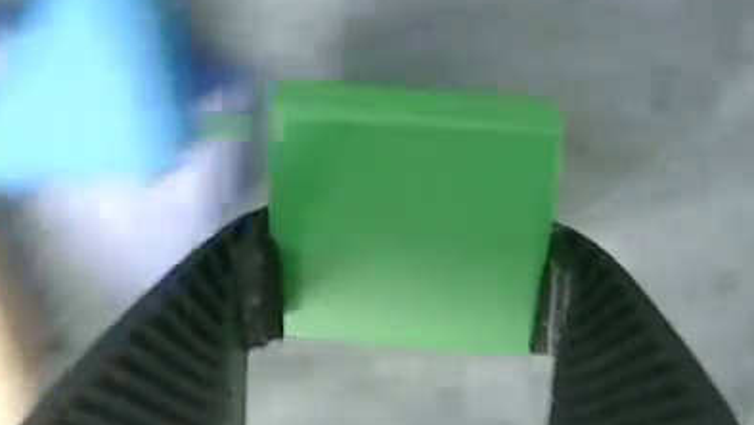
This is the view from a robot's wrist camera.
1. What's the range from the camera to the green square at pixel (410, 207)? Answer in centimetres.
11.1
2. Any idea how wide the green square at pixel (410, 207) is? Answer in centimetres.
3.7
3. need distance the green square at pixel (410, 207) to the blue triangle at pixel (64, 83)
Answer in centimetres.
4.7
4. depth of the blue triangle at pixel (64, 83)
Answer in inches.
4.3
